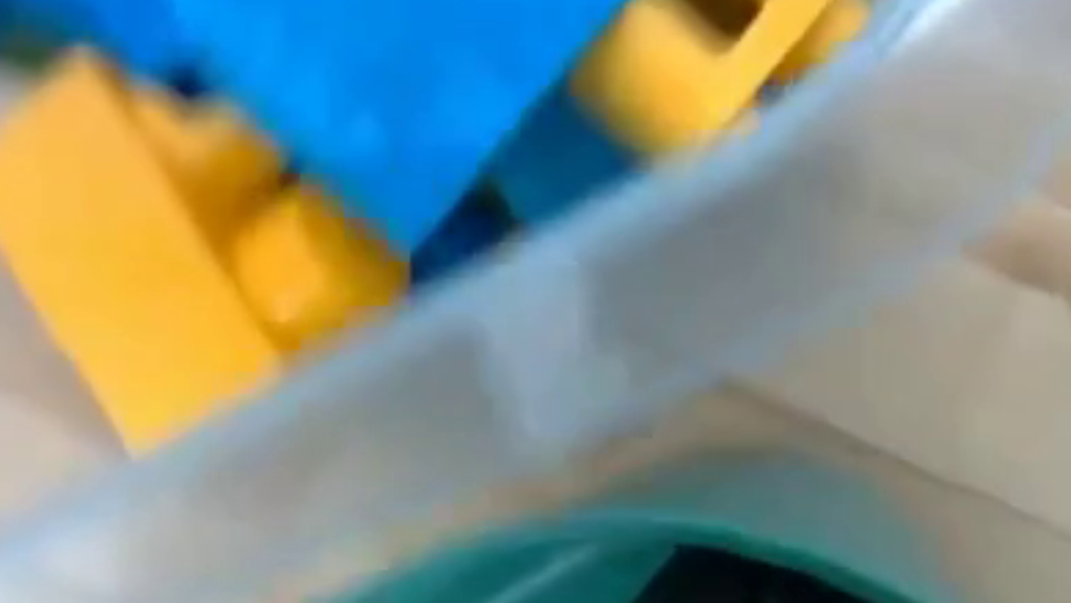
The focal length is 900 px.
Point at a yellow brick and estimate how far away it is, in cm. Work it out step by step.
Position in the image: (61, 180)
Edges: (22, 104), (206, 414)
Size in pixels = √((206 − 22)² + (414 − 104)²) = 360 px
Real size ≈ 6.3 cm
Depth = focal length × real size ÷ size in pixels = 900 × 6.3 ÷ 360 = 15.8 cm
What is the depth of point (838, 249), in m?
0.192
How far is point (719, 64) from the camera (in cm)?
13.1
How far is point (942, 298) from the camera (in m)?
0.189
